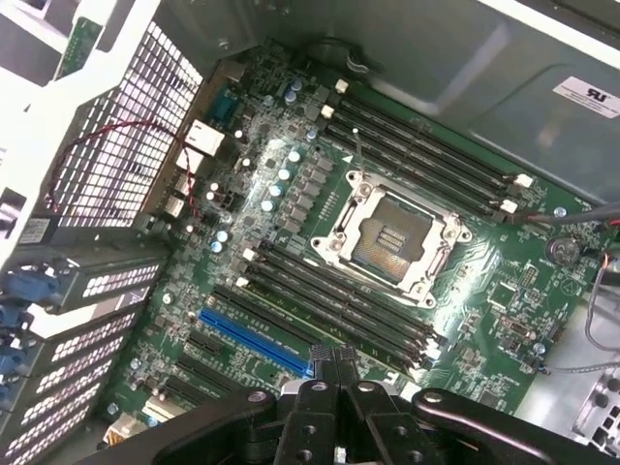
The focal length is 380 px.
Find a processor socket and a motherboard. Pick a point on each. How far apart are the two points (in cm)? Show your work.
Processor socket: pixel (392, 239), depth ≈ 28.2 cm
Motherboard: pixel (343, 220), depth ≈ 28.3 cm
Difference in the image plane ≈ 3.9 cm
Depth difference = 28.3 - 28.2 = 0.1 cm
Total distance = sqrt(difference in the image plane^2 + depth difference^2) = sqrt(3.9^2 + 0.1^2) = 3.9 cm
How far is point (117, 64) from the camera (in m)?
0.156
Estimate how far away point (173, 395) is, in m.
0.296
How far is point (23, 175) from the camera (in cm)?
14.4
